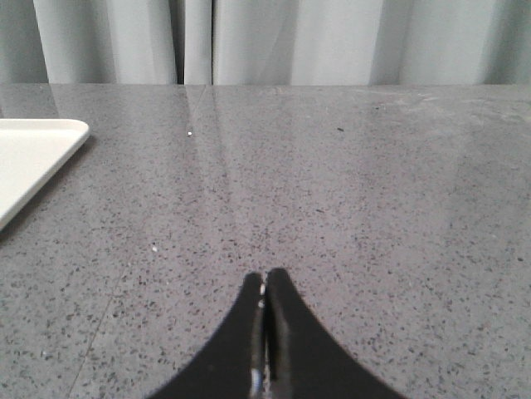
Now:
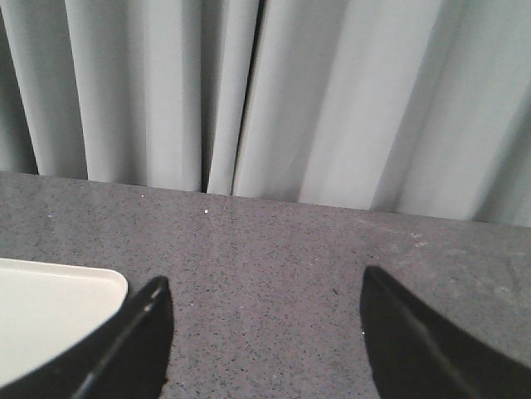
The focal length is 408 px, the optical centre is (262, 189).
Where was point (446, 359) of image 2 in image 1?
on the gripper
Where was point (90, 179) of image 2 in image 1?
[51, 82]
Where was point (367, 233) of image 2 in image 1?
[369, 96]
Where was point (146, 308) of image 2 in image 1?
on the gripper
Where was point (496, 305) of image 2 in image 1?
[530, 126]
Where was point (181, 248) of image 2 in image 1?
[155, 114]
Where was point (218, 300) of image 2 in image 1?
[202, 142]
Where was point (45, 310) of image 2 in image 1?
out of view
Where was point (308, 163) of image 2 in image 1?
[293, 42]
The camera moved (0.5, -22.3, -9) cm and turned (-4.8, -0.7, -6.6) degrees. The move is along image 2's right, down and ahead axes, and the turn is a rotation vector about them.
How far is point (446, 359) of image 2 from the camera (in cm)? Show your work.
Same point in image 1: it moves with the camera, so can't triangulate
Depth by eye ≈ 7.0 cm
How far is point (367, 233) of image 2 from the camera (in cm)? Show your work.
Same point in image 1: (369, 96)
Lens distortion: small
With the camera's turn undone = (369, 96) rotated by (4.8, 0.7, 6.6) degrees = (389, 73)
Disparity in y = 73 − 233 = -160 px
Pixels from centre = 73 − 189 = -116 px
Depth = (focal length × move down − pixels from centre × move ahead) / disparity = (408 × (-22.3) − (-116) × (-9)) / (-160) = (-9098.4 − 1044) / (-160) = -10142.4 / (-160) = 63.4 cm
